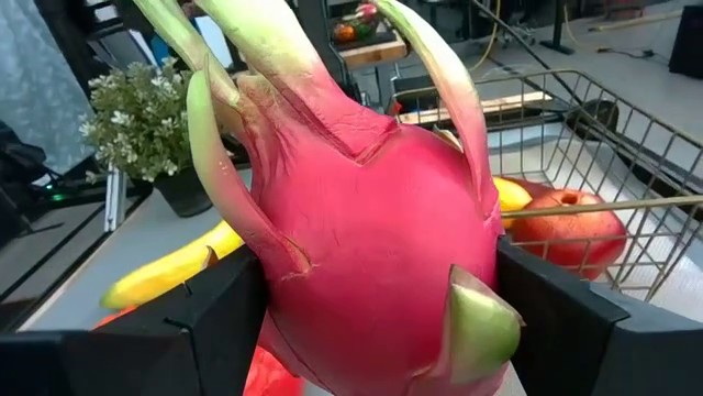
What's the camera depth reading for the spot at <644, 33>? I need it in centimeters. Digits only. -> 353.7
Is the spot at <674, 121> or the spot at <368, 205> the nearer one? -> spot at <368, 205>
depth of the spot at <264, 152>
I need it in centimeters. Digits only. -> 9.1
